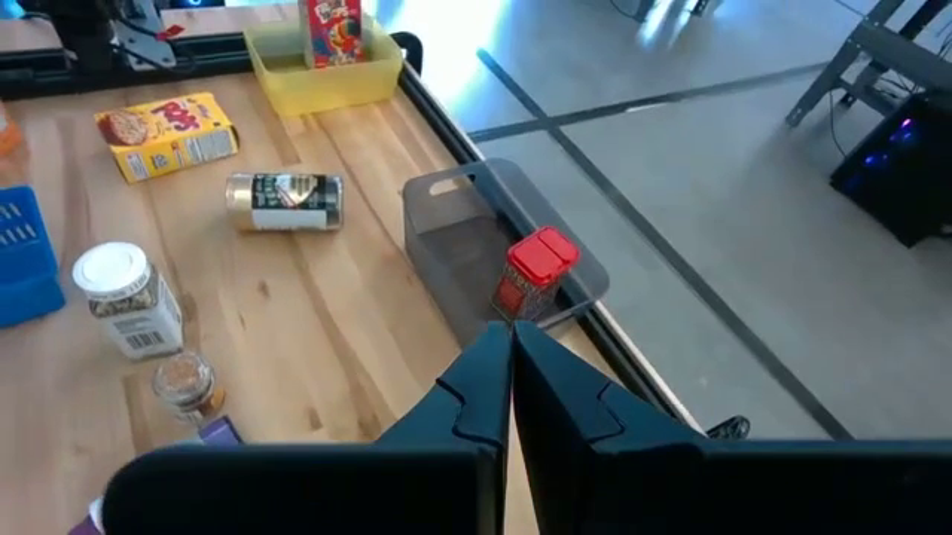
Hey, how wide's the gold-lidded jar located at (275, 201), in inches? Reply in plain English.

The real-world width of the gold-lidded jar located at (275, 201) is close to 2.2 inches.

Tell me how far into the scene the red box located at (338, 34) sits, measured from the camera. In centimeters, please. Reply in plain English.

The distance between the lens and the red box located at (338, 34) is 66.0 centimeters.

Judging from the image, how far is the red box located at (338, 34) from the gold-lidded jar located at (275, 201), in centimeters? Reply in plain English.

The distance of the red box located at (338, 34) from the gold-lidded jar located at (275, 201) is about 31.0 centimeters.

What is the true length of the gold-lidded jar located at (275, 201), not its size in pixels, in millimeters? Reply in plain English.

Judging from the image, the gold-lidded jar located at (275, 201) is about 110 millimeters long.

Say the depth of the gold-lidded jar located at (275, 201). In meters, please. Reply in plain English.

The camera sees the gold-lidded jar located at (275, 201) at a depth of 0.480 meters.

